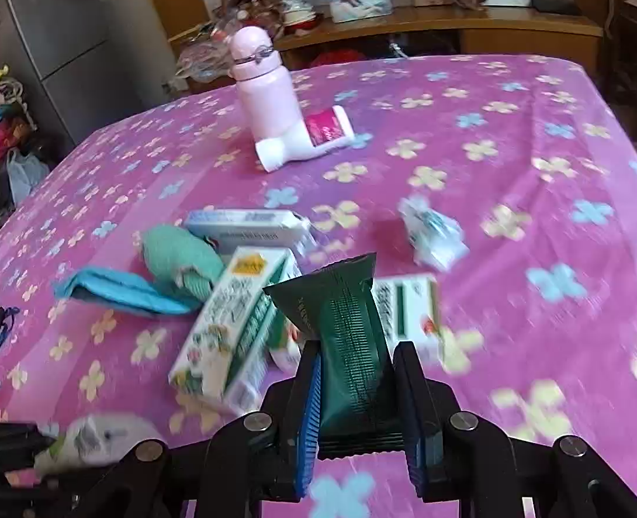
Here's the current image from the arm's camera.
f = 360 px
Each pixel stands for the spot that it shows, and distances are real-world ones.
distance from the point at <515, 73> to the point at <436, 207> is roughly 0.377 meters
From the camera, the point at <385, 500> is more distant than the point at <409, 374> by 0.060 meters.
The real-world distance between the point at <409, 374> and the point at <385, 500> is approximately 0.113 meters.
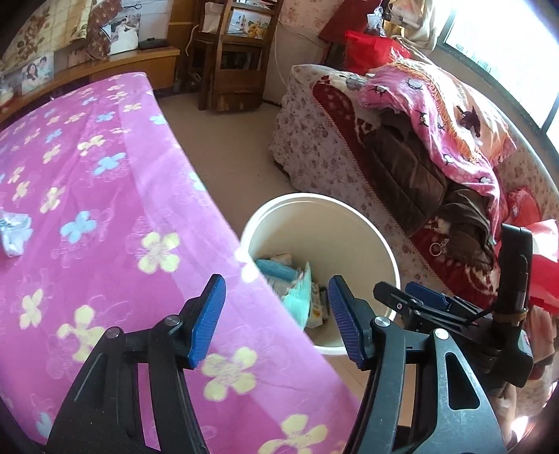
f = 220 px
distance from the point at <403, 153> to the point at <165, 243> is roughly 0.530 meters
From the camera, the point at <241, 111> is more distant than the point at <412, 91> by 0.885 meters.
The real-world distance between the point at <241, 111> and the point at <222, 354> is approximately 1.440 meters.
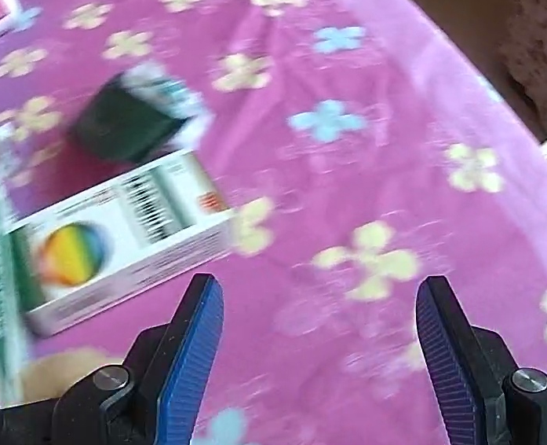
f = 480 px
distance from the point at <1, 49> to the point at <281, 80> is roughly 0.235 meters
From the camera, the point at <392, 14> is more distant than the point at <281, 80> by 0.057 meters.
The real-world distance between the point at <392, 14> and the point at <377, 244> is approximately 0.229 meters.
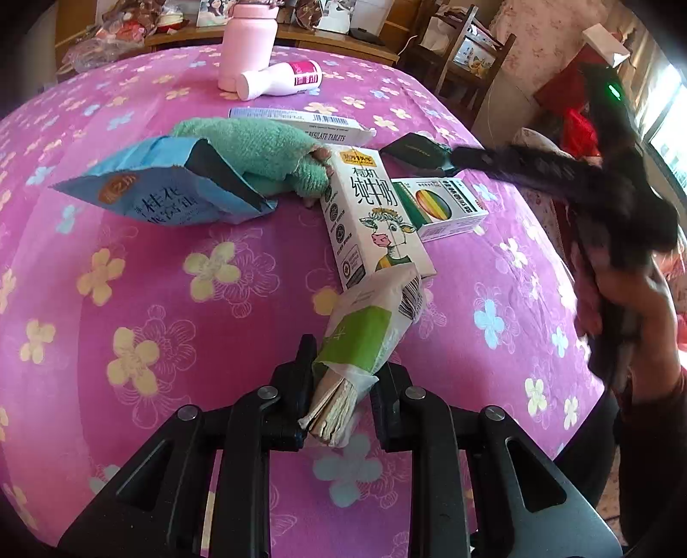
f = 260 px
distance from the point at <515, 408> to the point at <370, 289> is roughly 0.171 meters
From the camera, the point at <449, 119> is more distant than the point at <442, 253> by 0.222 meters.
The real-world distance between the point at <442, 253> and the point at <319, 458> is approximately 0.178 meters.
